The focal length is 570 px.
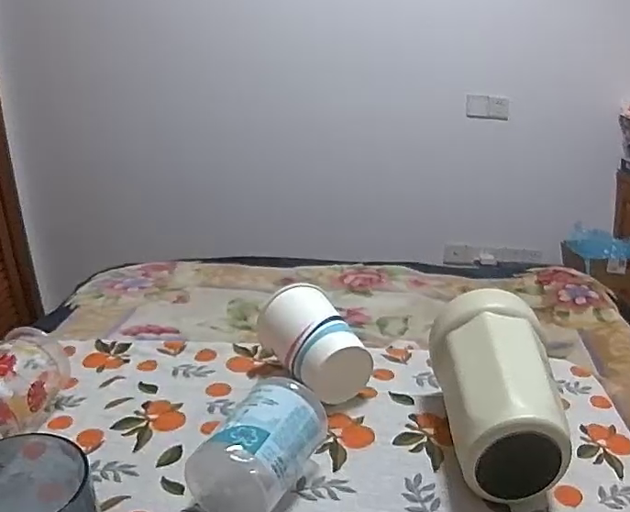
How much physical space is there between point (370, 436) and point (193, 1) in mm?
2103

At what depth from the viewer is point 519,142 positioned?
2.187 meters

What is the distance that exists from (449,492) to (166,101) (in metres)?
2.137

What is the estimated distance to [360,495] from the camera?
1.059 feet

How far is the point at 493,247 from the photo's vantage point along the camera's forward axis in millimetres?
2325

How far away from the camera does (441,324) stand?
1.311 ft

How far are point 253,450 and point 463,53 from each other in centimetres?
213.1

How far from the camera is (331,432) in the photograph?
0.385m

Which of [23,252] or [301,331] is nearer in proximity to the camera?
[301,331]

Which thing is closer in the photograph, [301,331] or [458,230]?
[301,331]

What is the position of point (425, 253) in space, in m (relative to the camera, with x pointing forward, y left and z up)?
(2.355, -0.462, 0.023)

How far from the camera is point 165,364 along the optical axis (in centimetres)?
48.0

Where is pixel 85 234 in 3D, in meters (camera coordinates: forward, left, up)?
(2.381, 1.006, 0.126)

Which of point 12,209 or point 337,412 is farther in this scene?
point 12,209

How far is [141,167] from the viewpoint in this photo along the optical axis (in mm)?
2285

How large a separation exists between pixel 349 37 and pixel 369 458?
6.595 feet

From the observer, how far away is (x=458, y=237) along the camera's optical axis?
7.621ft
